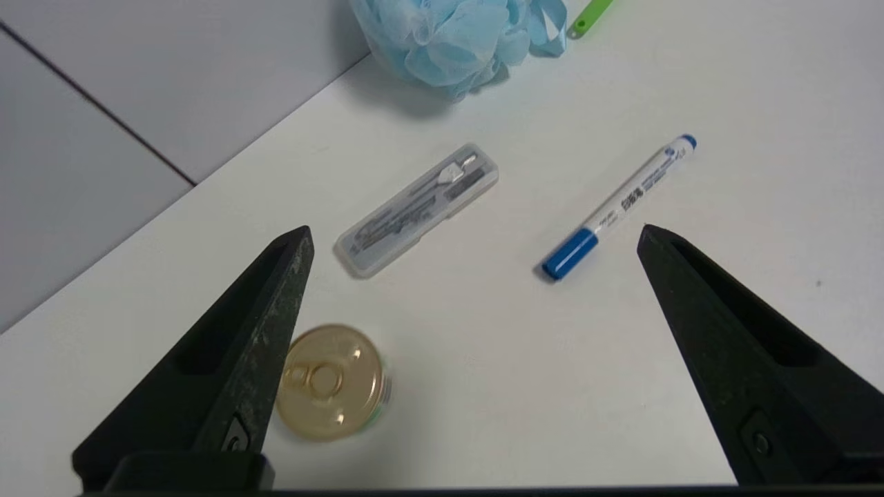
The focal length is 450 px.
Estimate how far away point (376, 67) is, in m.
0.41
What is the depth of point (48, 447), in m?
0.30
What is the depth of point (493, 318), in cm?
29.9
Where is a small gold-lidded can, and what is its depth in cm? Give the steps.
Position in the image: (333, 395)
Edges: (309, 330), (348, 435)
Size in pixels = √((348 − 309)² + (435 − 330)²) = 112 px
Actual size ≈ 6.6 cm
Distance = focal length × actual size / size in pixels = 450 × 6.6 / 112 = 26.5 cm
